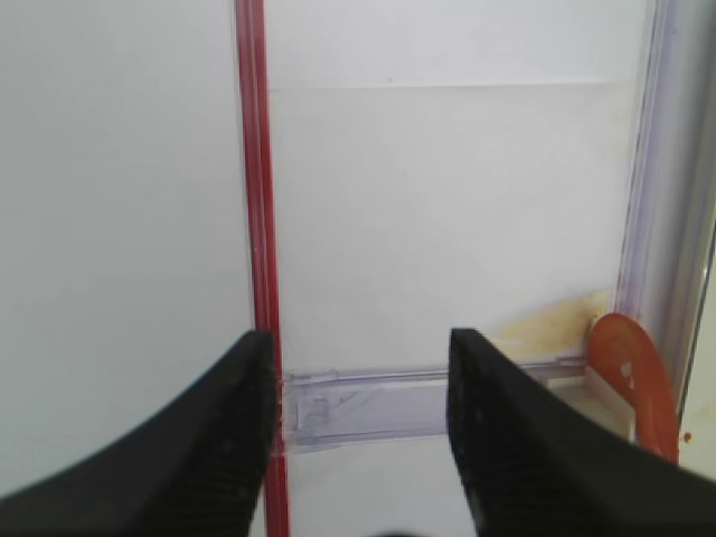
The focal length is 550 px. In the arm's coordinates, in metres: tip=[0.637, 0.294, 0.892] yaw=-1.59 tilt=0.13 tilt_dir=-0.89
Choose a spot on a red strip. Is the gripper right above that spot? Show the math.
Red strip: at (254, 100)
Where the gripper would land: (331, 229)
Gap right in the picture ≈ -0.029 m
Gap up in the picture ≈ 0.053 m
Picture right, in the arm's axes = (cos(yaw), sin(yaw)) = (cos(-1.59), sin(-1.59)) = (-0.019, -1.000)
Picture up, in the arm's axes = (-sin(yaw), cos(yaw)) = (1.000, -0.019)
Move = gap right * picture right + gap up * picture up = -0.029 * (-0.019, -1.000) + 0.053 * (1.000, -0.019) = (0.054, 0.028) m
Target = tip + move = (0.637, 0.294) + (0.054, 0.028) = (0.691, 0.322) m
Length of the move = sqrt(0.054^2 + 0.028^2) = 0.061 m
Lined up (within 0.02 m)? 0.061 >= 0.02, so no
